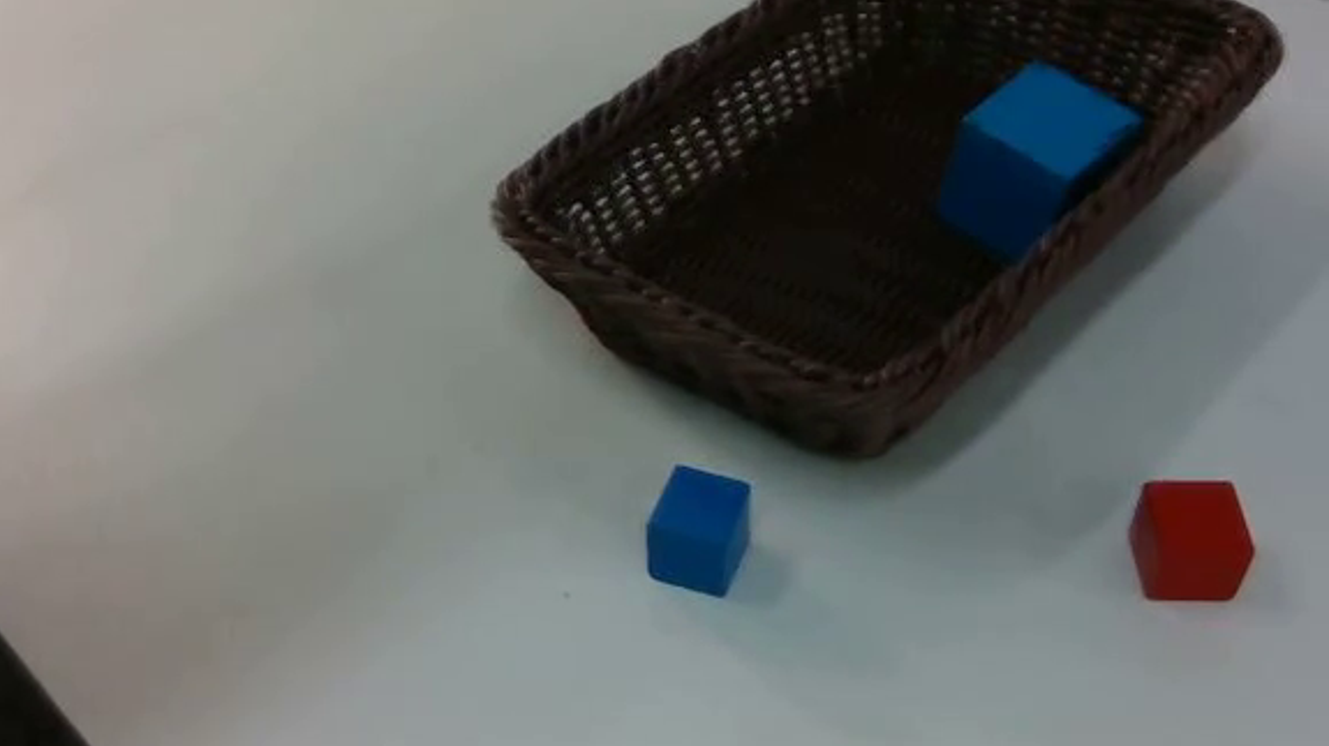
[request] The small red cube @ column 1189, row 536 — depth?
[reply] around 453 mm
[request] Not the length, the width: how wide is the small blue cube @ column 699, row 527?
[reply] around 35 mm
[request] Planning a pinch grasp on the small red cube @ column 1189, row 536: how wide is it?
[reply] around 39 mm
